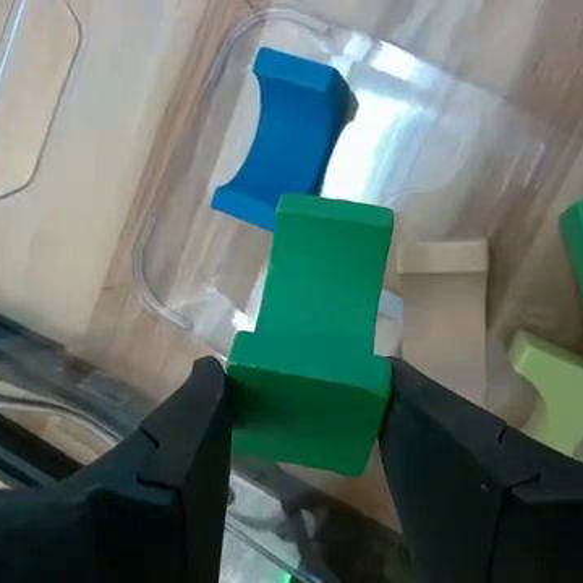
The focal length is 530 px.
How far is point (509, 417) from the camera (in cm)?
20.6
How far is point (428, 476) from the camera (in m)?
0.078
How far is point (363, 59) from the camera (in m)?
0.207
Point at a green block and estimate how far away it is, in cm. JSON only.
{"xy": [310, 378], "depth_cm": 9.2}
